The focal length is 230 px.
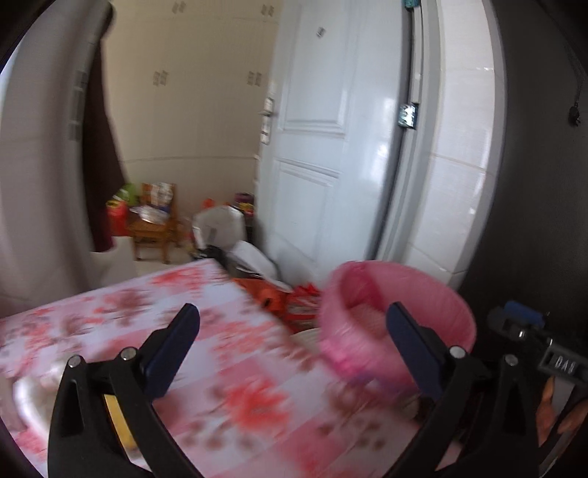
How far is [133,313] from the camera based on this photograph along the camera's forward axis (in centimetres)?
27.7

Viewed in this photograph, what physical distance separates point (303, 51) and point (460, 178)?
99.4 cm

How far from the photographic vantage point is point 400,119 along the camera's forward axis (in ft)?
1.971

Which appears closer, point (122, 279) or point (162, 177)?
point (122, 279)

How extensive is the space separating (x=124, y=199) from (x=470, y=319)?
2.108 meters

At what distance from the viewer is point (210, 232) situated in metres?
1.377

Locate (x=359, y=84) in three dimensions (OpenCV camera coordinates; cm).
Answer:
(24.9, -59.6, 67.5)

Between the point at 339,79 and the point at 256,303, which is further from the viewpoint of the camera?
the point at 339,79

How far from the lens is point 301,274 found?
3.894 ft

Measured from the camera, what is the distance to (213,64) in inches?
55.63

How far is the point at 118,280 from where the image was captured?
71.2 cm

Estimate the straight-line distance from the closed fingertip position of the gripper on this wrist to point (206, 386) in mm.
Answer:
182

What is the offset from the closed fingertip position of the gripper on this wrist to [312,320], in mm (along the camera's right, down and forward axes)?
(87, 313, 835)

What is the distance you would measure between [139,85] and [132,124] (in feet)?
1.219

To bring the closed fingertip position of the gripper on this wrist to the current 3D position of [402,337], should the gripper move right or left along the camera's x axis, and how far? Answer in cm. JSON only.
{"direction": "right", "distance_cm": 5.2}

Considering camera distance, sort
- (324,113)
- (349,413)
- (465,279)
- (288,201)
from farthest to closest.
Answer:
(288,201) > (324,113) > (465,279) > (349,413)

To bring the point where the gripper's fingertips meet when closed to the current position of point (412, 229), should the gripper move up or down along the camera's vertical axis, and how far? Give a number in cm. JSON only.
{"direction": "up", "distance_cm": 7.8}

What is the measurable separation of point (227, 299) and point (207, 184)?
1.788 metres

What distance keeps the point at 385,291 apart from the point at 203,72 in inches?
81.91

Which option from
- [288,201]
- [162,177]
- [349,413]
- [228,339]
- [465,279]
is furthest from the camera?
[162,177]

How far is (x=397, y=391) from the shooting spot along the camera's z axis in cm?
20.3

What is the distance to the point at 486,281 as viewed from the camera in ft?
1.454

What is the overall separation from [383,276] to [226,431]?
0.354 meters

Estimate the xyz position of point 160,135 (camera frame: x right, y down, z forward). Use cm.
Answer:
(-114.9, -91.9, 155.3)

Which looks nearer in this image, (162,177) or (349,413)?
(349,413)

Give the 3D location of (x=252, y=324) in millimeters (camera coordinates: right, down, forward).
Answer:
(-60, 121, 314)

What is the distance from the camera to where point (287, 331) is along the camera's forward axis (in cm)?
31.2
